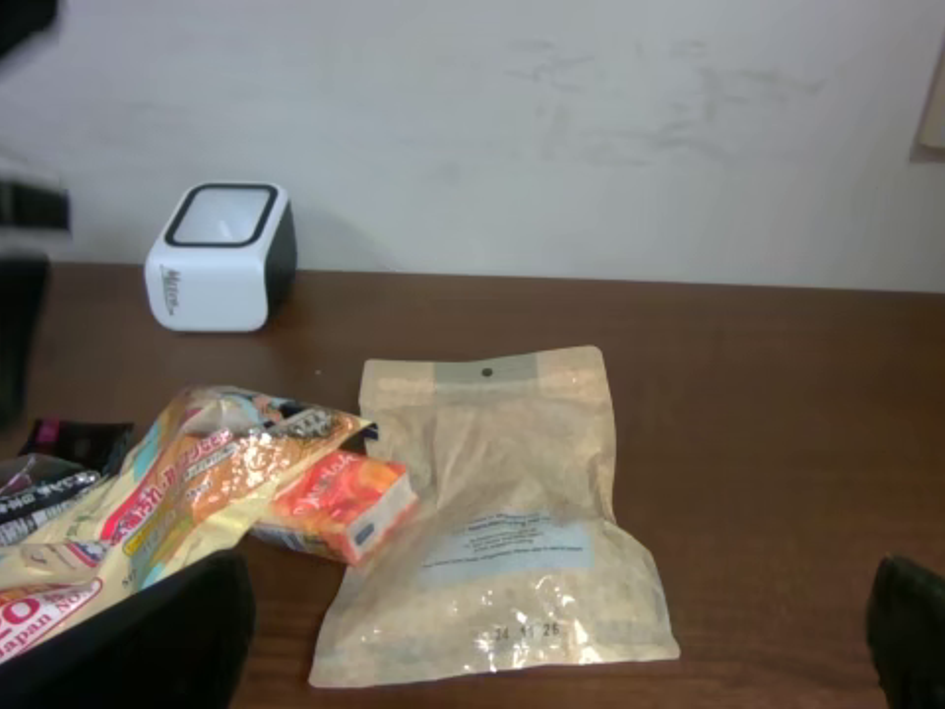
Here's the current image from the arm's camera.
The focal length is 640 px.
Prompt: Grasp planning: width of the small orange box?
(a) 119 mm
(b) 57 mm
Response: (b) 57 mm

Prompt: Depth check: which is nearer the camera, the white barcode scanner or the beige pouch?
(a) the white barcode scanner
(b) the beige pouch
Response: (b) the beige pouch

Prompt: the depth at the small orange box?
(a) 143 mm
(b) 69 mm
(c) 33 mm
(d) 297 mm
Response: (d) 297 mm

